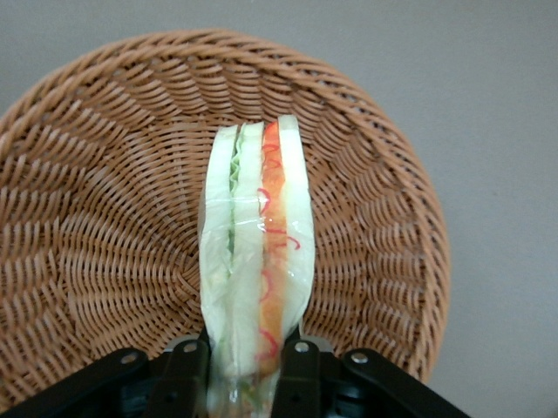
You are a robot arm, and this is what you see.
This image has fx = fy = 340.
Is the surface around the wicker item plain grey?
Yes, the surface around it is plain grey.

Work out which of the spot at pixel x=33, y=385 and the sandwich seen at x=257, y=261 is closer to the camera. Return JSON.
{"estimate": "sandwich seen at x=257, y=261"}

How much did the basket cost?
The photo doesn't show what the basket cost, so I can't tell.

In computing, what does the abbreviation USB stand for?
Universal Serial Bus

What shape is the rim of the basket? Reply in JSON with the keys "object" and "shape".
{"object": "basket rim", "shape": "round"}

